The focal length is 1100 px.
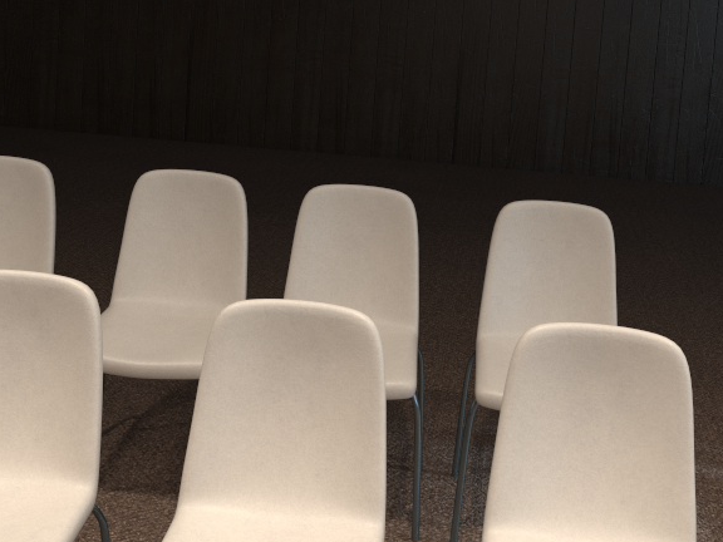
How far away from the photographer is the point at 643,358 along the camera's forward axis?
2.37 meters

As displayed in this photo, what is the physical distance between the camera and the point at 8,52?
8.77m

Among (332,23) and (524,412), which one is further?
(332,23)

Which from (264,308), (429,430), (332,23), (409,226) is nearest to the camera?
(264,308)

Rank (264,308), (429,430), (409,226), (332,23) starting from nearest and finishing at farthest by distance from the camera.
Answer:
(264,308), (409,226), (429,430), (332,23)

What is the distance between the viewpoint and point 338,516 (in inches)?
95.7

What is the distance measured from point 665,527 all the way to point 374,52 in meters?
6.45

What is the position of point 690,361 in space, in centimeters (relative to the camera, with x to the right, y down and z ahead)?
(140, 38, 479)

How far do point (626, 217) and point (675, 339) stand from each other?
2.31 m

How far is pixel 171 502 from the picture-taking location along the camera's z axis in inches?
135

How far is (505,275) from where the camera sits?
3516 millimetres

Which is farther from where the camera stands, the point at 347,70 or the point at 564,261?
the point at 347,70

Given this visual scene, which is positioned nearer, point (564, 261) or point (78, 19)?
point (564, 261)

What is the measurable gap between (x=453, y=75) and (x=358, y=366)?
20.6 feet

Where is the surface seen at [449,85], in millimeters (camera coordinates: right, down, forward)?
(686, -1419, 8440)

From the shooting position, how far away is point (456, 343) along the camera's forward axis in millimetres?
4841

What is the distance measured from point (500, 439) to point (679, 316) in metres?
3.19

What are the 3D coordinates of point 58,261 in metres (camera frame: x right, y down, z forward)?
(-1.50, -0.05, 5.59)

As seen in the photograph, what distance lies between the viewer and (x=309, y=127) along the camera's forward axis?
28.4 feet

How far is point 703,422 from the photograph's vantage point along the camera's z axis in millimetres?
4211

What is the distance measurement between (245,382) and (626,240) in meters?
4.64

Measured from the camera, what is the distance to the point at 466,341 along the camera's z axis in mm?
4861

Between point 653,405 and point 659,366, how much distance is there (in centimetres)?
8
